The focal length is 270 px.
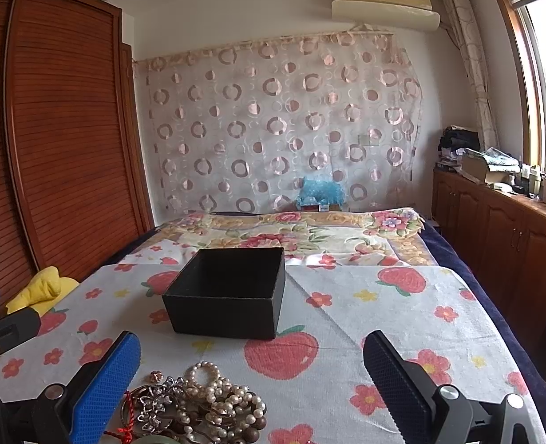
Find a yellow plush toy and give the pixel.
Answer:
(40,289)

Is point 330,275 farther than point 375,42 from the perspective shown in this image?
No

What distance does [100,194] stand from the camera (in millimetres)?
1081

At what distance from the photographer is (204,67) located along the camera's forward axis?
196.5cm

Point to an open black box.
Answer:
[227, 291]

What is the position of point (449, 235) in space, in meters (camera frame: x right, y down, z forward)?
(1.338, 0.059, 1.765)

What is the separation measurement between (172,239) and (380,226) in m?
1.03

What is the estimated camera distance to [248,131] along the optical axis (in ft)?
6.91

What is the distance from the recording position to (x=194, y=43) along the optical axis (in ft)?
6.27

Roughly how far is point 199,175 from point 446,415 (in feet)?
7.74

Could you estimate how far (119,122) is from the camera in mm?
1203

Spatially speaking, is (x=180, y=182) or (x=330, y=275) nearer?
(x=330, y=275)

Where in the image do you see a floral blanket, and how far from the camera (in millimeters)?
(298, 234), 1337 millimeters

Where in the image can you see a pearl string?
(227,396)

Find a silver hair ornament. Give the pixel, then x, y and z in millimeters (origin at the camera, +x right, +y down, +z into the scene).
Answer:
[156, 402], at (-104, 159, 189)

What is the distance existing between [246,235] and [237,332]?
1.09 metres

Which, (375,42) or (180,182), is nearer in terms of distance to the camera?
(375,42)

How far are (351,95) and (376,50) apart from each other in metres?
0.48

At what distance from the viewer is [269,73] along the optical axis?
6.369 ft

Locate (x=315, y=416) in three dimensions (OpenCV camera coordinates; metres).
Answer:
(0.040, 0.160, 0.186)

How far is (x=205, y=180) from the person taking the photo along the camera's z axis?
2.27m

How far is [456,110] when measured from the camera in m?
1.79
